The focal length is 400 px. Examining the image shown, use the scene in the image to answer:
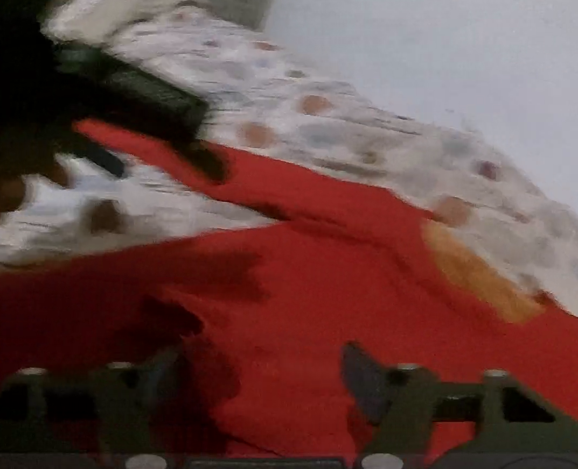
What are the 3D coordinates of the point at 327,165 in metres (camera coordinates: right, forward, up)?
(0.054, 0.558, 0.097)

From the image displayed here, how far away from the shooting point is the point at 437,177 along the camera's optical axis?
1.772 feet

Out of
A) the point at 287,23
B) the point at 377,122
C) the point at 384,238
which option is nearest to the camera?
the point at 384,238

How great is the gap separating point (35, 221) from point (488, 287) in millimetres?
419

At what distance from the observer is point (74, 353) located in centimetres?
18.7

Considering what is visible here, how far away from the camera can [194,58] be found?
71.2 cm

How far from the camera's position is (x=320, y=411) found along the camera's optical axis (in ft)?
0.65

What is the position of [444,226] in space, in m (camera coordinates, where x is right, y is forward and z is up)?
(0.187, 0.461, 0.011)

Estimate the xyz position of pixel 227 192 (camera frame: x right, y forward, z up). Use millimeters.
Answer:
(-63, 411, 43)

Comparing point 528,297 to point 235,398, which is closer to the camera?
point 235,398

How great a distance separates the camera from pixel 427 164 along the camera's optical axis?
56.3 centimetres

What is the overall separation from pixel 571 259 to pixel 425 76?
1100mm

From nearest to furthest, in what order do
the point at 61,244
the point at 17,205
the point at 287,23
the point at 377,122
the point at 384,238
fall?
the point at 17,205, the point at 61,244, the point at 384,238, the point at 377,122, the point at 287,23

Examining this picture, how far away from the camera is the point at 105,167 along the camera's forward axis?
27.3 cm

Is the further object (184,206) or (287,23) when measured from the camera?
(287,23)

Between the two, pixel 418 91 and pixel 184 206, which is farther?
pixel 418 91

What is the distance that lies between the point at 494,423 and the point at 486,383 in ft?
0.06

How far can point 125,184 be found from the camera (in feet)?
1.23

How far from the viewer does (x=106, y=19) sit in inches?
31.88

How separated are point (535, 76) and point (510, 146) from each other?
0.885ft

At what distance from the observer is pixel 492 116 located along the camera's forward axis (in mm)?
1235

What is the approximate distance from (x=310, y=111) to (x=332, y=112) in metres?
0.04

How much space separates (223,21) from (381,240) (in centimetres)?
84.7
